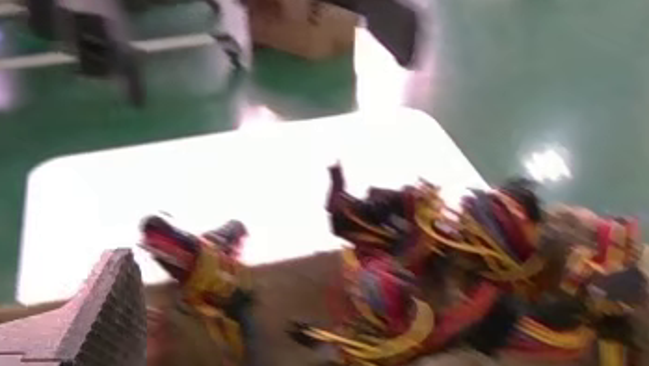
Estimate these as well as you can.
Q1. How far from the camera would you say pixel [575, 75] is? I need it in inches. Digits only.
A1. 115.2

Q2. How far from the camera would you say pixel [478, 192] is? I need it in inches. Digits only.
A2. 18.0

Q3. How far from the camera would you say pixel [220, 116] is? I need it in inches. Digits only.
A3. 111.0

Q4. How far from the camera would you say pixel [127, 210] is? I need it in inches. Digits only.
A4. 39.2

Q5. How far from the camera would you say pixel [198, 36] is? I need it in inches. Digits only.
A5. 127.2

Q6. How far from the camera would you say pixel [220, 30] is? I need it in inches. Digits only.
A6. 129.0

